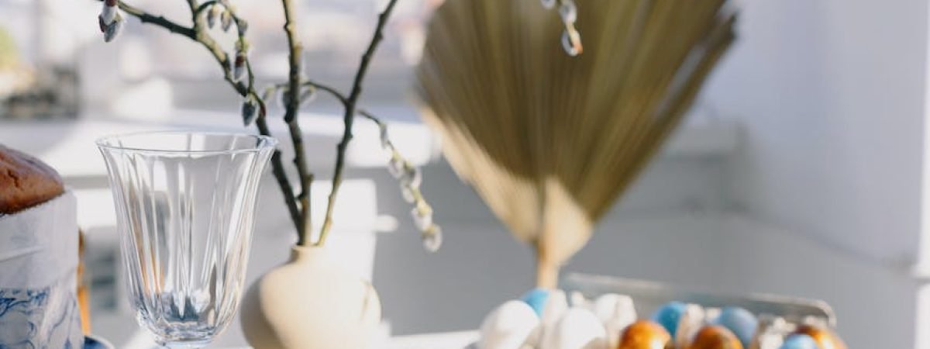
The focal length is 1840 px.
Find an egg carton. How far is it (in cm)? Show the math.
Position in the image: (706, 299)
Edges: (563, 281), (834, 316)
Span in pixels = sqrt((834 - 563)**2 + (316 - 281)**2) = 273 px
Actual span ~ 18.9 cm
Distance = focal length * actual span / span in pixels = 1840 * 18.9 / 273 = 127.4 cm
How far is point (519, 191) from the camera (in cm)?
160.8
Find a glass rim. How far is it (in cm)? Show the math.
Position in the image: (260, 138)
Edges: (94, 141), (276, 143)
Span in pixels = sqrt((276 - 94)**2 + (143 - 141)**2) = 182 px
Actual span ~ 10.2 cm
Distance = focal length * actual span / span in pixels = 1840 * 10.2 / 182 = 103.1 cm
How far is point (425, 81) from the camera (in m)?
1.637
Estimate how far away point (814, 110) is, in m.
1.699
